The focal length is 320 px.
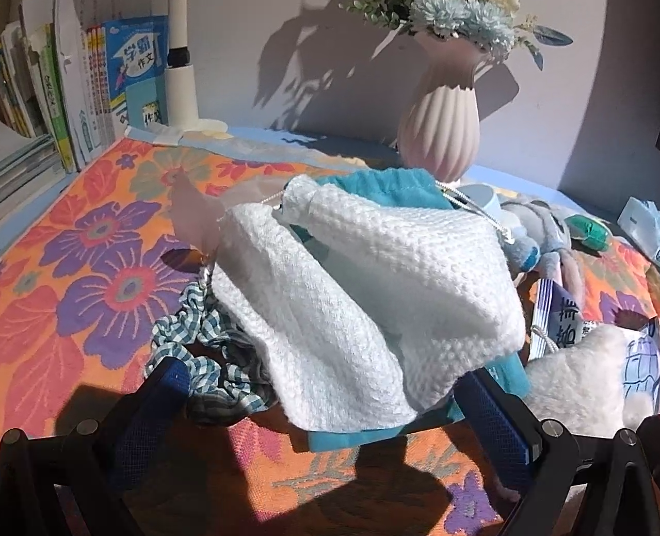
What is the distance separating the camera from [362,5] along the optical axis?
26.5 centimetres

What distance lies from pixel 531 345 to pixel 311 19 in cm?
45.4

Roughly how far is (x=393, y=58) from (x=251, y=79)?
0.215m

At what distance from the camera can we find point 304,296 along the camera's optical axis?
0.358 ft

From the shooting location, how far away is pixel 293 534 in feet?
0.300

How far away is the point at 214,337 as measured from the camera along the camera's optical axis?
0.126 metres

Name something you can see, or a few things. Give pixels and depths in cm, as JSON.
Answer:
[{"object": "blue checked scrunchie", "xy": [204, 337], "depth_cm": 13.0}, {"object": "teal drawstring bag", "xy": [384, 184], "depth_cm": 15.1}, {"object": "white waffle cloth", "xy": [364, 306], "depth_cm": 11.4}]

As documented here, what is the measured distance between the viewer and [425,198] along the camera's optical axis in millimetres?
150

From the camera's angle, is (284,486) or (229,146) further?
(229,146)

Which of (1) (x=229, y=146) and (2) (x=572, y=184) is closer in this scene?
(1) (x=229, y=146)

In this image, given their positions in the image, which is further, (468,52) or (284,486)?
(468,52)

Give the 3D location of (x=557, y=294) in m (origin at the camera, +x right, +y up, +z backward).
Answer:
(0.128, -0.015, -0.145)

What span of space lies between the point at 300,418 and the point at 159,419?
51mm

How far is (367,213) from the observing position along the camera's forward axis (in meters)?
0.104

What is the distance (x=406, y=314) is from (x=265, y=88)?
1.463ft

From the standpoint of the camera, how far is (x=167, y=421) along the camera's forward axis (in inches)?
3.34

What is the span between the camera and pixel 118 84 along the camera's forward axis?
0.321 metres

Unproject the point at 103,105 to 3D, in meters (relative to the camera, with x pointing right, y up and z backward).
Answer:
(-0.316, 0.230, -0.317)
